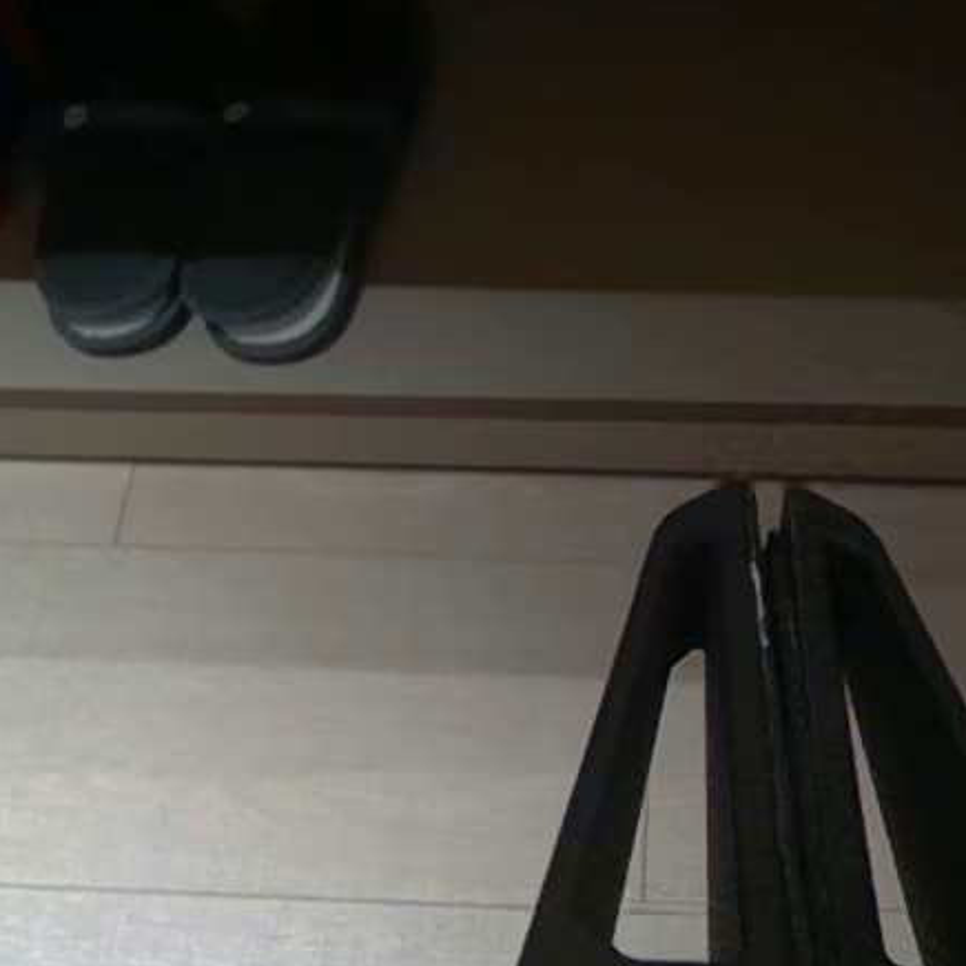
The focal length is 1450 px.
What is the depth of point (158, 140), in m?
0.804
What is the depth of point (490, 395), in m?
0.765
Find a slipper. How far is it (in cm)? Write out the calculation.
Position in the image: (145, 32)
Edge pixels: (45, 148), (207, 173)
Apparent span = sqrt((207 - 45)^2 + (173 - 148)^2) = 164 px
Physical span ≈ 9.4 cm
Distance from the camera = focal length * physical span / apparent span = 1450 * 9.4 / 164 = 83.1 cm
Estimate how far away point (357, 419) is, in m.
0.785
